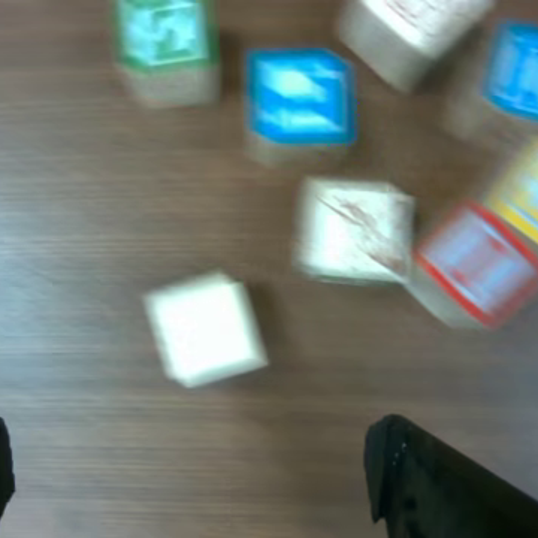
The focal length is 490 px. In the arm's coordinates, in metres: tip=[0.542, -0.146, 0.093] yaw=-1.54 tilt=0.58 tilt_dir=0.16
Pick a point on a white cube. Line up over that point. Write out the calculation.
White cube: at (201, 311)
Spot straight below the gripper: (217, 383)
Error right in the picture: about -0.005 m
Error up in the picture: about 0.028 m
Picture right, in the arm's axes = (cos(yaw), sin(yaw)) = (cos(-1.54), sin(-1.54)) = (0.031, -1.000)
Picture up, in the arm's axes = (-sin(yaw), cos(yaw)) = (1.000, 0.031)
Move = error right * picture right + error up * picture up = -0.005 * (0.031, -1.000) + 0.028 * (1.000, 0.031) = (0.028, 0.006) m
Target = tip + move = (0.542, -0.146) + (0.028, 0.006) = (0.570, -0.140) m
Distance to move = sqrt(0.028^2 + 0.006^2) = 0.029 m
Lined up already (within 0.02 m)? 0.029 >= 0.02, so no
